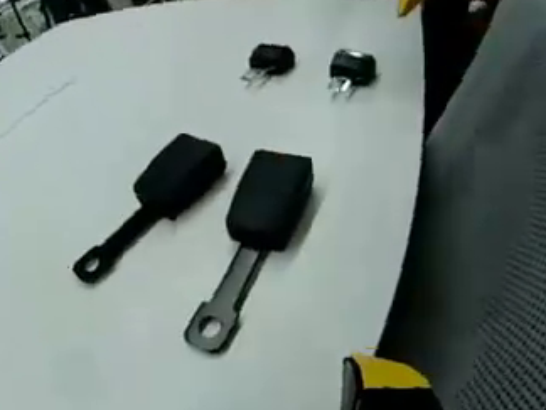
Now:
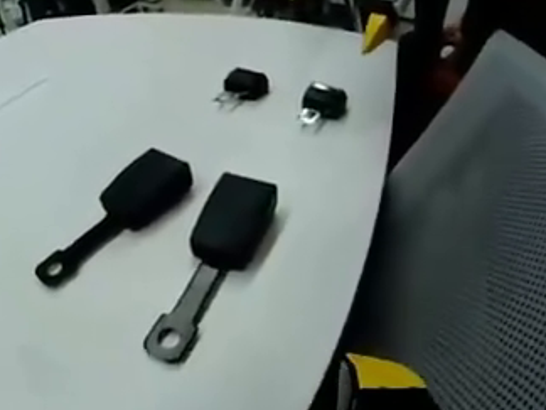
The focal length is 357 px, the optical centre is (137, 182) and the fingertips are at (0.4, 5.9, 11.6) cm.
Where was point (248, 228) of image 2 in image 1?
[286, 205]
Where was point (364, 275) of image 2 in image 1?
[410, 246]
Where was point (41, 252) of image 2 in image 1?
[77, 251]
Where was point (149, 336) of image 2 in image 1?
[189, 326]
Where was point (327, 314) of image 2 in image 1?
[375, 289]
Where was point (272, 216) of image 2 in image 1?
[309, 191]
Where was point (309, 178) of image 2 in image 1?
[344, 147]
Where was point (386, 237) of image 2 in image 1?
[429, 203]
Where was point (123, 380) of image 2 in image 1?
[162, 374]
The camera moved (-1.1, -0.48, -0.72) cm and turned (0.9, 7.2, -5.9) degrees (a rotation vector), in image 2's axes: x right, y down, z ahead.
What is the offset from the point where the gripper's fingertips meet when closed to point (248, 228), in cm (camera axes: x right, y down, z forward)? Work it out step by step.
Same point in image 1: (286, 205)
Lens distortion: too large to triangulate
Depth ≈ 24.4 cm
Right of the camera ≈ 7.9 cm
Down from the camera ≈ 3.2 cm
Offset = (right, down, depth) − fingertips = (7.9, 3.2, 24.4) − (0.4, 5.9, 11.6) = (7.5, -2.7, 12.8) cm
Would the fingertips close on that exact spot? no
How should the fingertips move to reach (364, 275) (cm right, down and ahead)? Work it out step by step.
Same point in image 1: (410, 246)
Lens distortion: too large to triangulate
Depth ≈ 24.1 cm
Right of the camera ≈ 18.5 cm
Down from the camera ≈ 7.6 cm
Offset = (right, down, depth) − fingertips = (18.5, 7.6, 24.1) − (0.4, 5.9, 11.6) = (18.1, 1.7, 12.5) cm
Would the fingertips close on that exact spot? no
